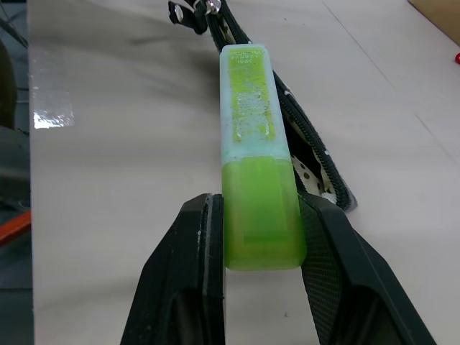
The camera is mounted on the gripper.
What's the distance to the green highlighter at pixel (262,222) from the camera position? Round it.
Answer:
0.08 m.
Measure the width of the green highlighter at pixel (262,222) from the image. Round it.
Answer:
0.02 m.
